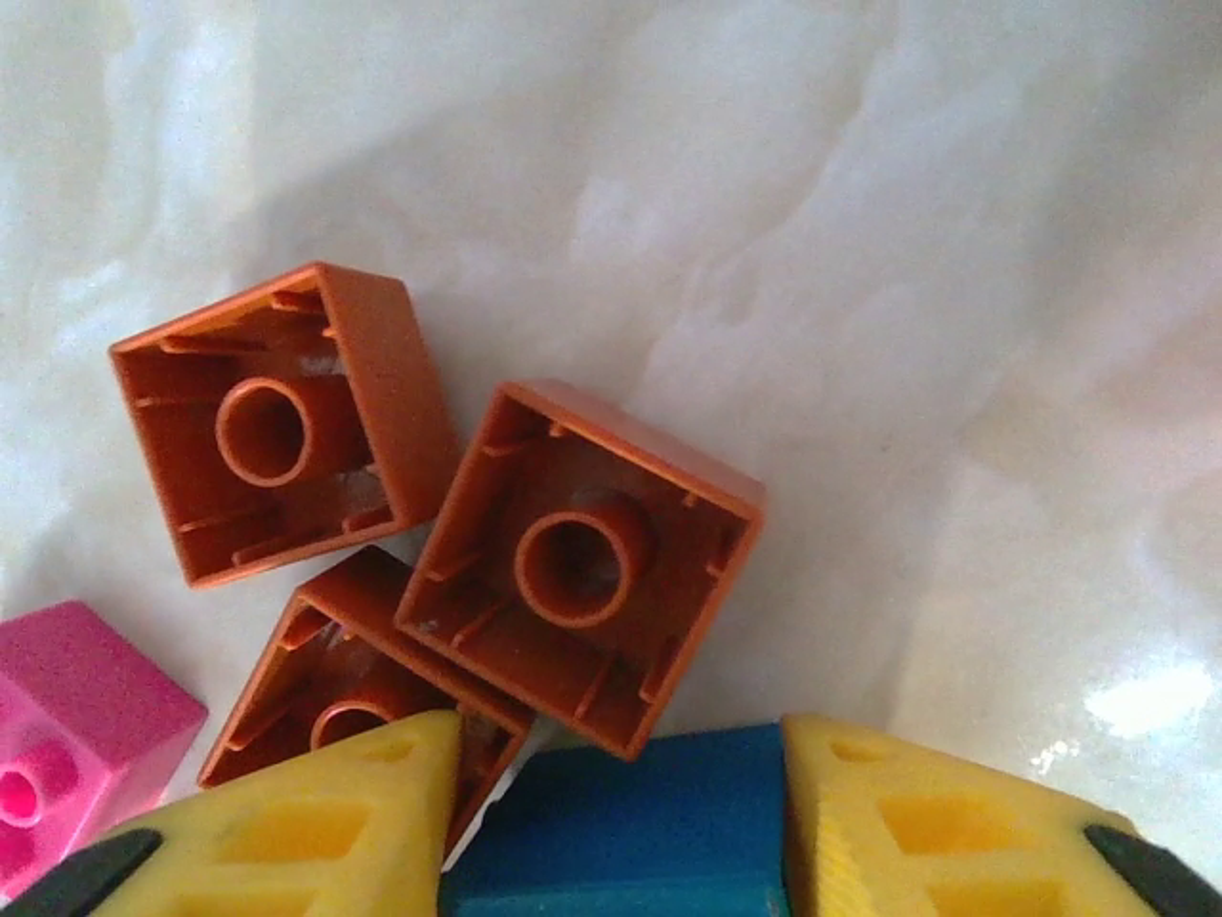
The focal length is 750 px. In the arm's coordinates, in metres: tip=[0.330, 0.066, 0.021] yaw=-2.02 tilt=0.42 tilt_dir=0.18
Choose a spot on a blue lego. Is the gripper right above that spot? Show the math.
Blue lego: pixel (663, 835)
Spot straight below the gripper: (616, 750)
Error right in the picture ≈ 0.008 m
Error up in the picture ≈ -0.003 m
Picture right, in the arm's axes = (cos(yaw), sin(yaw)) = (cos(-2.02), sin(-2.02)) = (-0.434, -0.901)
Picture up, in the arm's axes = (-sin(yaw), cos(yaw)) = (0.901, -0.434)
Move = error right · picture right + error up · picture up = 0.008 · (-0.434, -0.901) + (-0.003) · (0.901, -0.434) = (-0.006, -0.006) m
Goal = tip + move = (0.330, 0.066) + (-0.006, -0.006) = (0.324, 0.060) m
Distance to move = √((-0.006)² + (-0.006)²) = 0.008 m
Lined up (within 0.02 m)? 0.008 < 0.02, so yes
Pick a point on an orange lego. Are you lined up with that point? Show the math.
Orange lego: pixel (287, 405)
Spot straight below the gripper: (616, 750)
Error right in the picture ≈ -0.043 m
Error up in the picture ≈ 0.043 m
Picture right, in the arm's axes = (cos(yaw), sin(yaw)) = (cos(-2.02), sin(-2.02)) = (-0.434, -0.901)
Picture up, in the arm's axes = (-sin(yaw), cos(yaw)) = (0.901, -0.434)
Move = error right · picture right + error up · picture up = -0.043 · (-0.434, -0.901) + 0.043 · (0.901, -0.434) = (0.057, 0.020) m
Goal = tip + move = (0.330, 0.066) + (0.057, 0.020) = (0.387, 0.086) m
Distance to move = √(0.057² + 0.020²) = 0.060 m
Lined up (within 0.02 m)? 0.060 ≥ 0.02, so no
